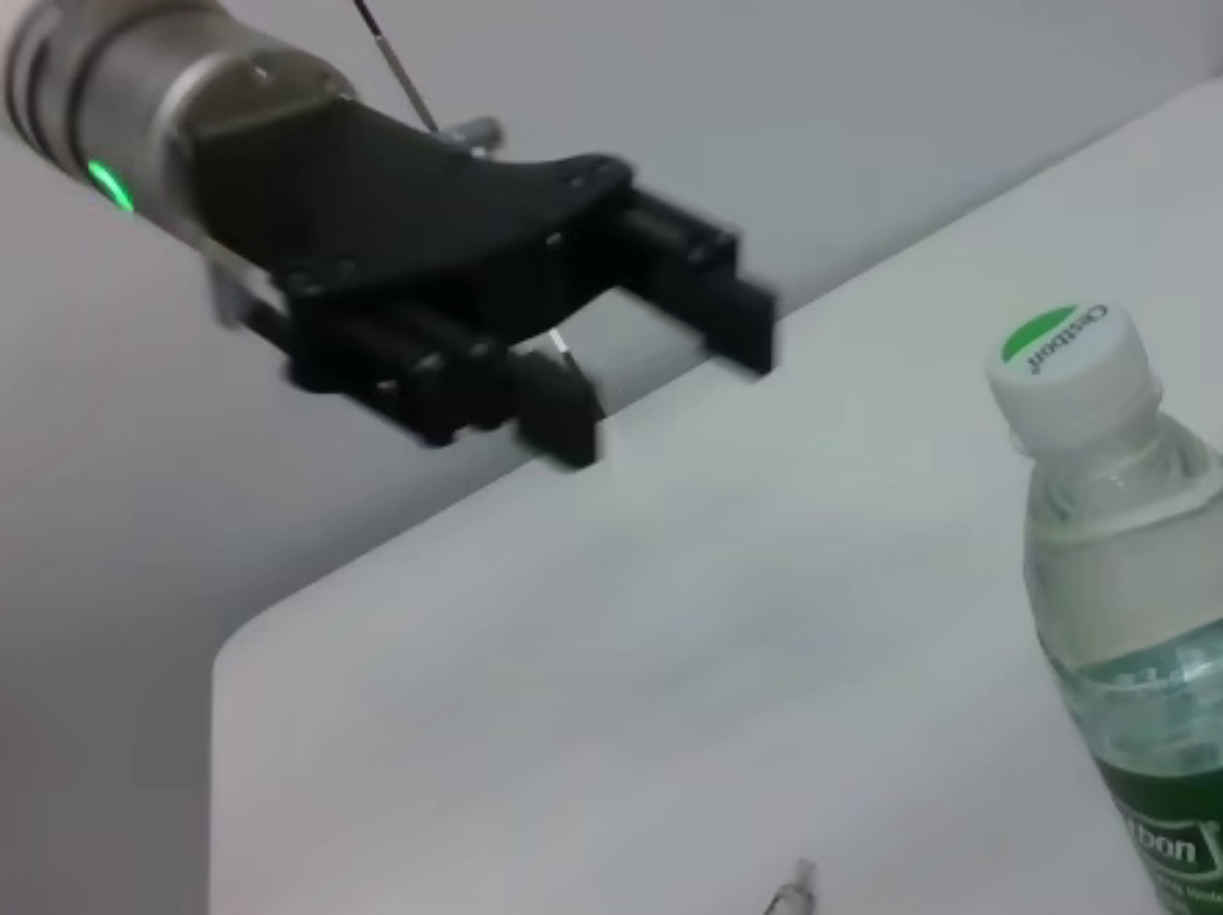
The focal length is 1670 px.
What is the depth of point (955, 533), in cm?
63.3
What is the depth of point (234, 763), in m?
0.707
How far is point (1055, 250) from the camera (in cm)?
80.5
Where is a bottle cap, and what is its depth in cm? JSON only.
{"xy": [1074, 375], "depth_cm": 33.3}
